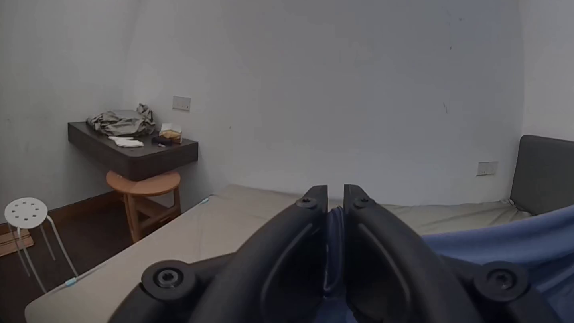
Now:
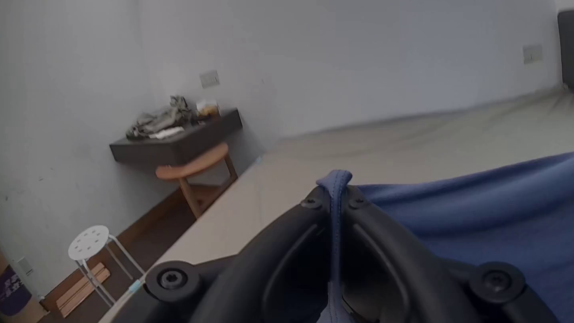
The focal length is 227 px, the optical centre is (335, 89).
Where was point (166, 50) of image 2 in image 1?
[151, 57]
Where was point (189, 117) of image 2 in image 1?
[151, 132]
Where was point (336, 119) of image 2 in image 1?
[286, 185]
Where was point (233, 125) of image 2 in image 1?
[190, 158]
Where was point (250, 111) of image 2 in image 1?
[209, 149]
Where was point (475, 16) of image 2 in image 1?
[441, 126]
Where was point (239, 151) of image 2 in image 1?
[188, 185]
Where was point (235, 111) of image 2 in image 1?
[195, 144]
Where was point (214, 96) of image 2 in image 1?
[180, 123]
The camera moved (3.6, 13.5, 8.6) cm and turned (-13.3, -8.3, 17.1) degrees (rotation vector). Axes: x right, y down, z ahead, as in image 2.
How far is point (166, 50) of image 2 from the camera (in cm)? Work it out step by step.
Match in image 1: (151, 57)
Lens distortion: too large to triangulate
Depth by eye ≈ 149.5 cm
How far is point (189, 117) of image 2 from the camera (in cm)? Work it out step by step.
Match in image 1: (151, 132)
Lens distortion: too large to triangulate
Depth by eye ≈ 140.8 cm
